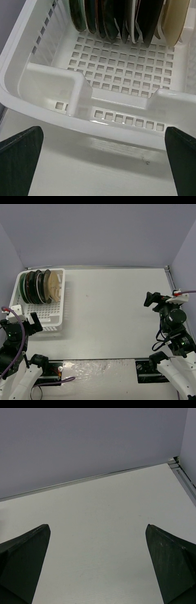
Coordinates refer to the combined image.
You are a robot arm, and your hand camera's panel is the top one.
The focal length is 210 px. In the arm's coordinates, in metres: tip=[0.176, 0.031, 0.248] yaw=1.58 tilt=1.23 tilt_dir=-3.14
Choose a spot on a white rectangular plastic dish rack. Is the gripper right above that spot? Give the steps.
White rectangular plastic dish rack: pixel (119, 135)
Going straight down, the gripper lands at: (107, 161)
Offset right in the image ≈ 0.015 m
Offset up in the image ≈ 0.018 m
Image right, in the arm's axes = (cos(yaw), sin(yaw)) = (cos(1.58), sin(1.58)) = (-0.009, 1.000)
Image up, in the arm's axes = (-sin(yaw), cos(yaw)) = (-1.000, -0.009)
Move = offset right × image right + offset up × image up = 0.015 × (-0.009, 1.000) + 0.018 × (-1.000, -0.009) = (-0.018, 0.015) m
New position = tip + move = (0.176, 0.031) + (-0.018, 0.015) = (0.158, 0.046) m
Length of the move = √((-0.018)² + 0.015²) = 0.023 m
Lined up (within 0.02 m)? 0.023 ≥ 0.02, so no
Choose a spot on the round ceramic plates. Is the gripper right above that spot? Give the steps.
Round ceramic plates: pixel (124, 2)
Going straight down, the gripper lands at: (107, 161)
Offset right in the image ≈ 0.025 m
Offset up in the image ≈ 0.217 m
Image right, in the arm's axes = (cos(yaw), sin(yaw)) = (cos(1.58), sin(1.58)) = (-0.009, 1.000)
Image up, in the arm's axes = (-sin(yaw), cos(yaw)) = (-1.000, -0.009)
Move = offset right × image right + offset up × image up = 0.025 × (-0.009, 1.000) + 0.217 × (-1.000, -0.009) = (-0.217, 0.023) m
New position = tip + move = (0.176, 0.031) + (-0.217, 0.023) = (-0.041, 0.054) m
Length of the move = √((-0.217)² + 0.023²) = 0.218 m
Lined up (within 0.02 m)? 0.218 ≥ 0.02, so no
